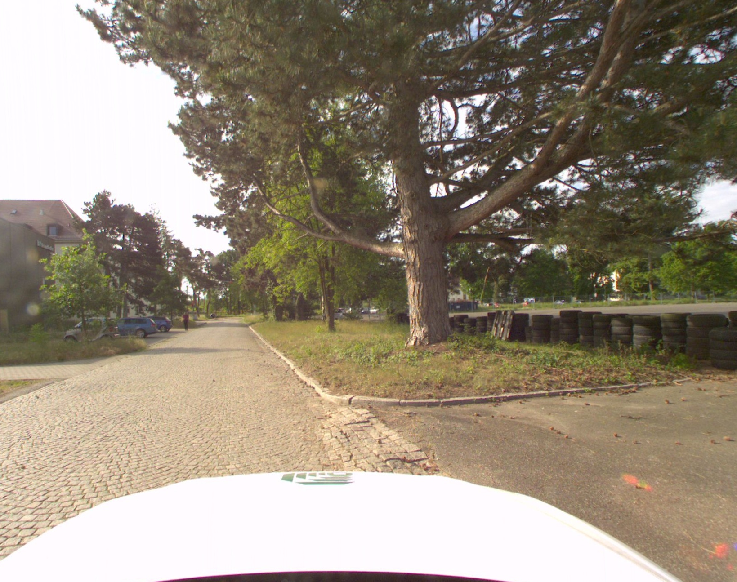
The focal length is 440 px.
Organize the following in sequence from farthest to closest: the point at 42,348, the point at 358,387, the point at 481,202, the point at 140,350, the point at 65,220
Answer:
the point at 65,220, the point at 140,350, the point at 42,348, the point at 481,202, the point at 358,387

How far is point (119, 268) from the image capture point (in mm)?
57043

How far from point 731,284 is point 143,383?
100 metres

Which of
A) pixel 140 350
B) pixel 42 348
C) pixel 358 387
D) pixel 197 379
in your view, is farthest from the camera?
pixel 140 350

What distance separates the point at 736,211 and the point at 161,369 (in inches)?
539

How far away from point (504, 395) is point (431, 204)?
546cm

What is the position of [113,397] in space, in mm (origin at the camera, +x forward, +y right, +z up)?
(7535, -4823, -1969)

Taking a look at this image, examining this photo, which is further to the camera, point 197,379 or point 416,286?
point 416,286

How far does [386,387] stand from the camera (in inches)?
283

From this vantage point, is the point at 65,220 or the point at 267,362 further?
the point at 65,220

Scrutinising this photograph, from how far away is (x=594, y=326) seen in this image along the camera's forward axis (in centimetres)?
1382

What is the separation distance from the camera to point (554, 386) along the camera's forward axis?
746 centimetres

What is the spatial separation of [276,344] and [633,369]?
516 inches

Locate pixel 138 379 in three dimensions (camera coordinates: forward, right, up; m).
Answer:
(9.81, -5.60, -2.10)

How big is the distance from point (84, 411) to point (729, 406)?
9.14m

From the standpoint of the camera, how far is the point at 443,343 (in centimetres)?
1021

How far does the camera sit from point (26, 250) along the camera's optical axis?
37.8 meters

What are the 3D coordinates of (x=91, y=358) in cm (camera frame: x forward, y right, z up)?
(1534, -1069, -254)

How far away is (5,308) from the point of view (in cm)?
3348

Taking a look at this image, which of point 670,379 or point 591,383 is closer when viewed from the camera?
point 591,383

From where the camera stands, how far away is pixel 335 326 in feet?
81.0

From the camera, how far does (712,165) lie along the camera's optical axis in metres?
4.21

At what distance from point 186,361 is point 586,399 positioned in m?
11.1
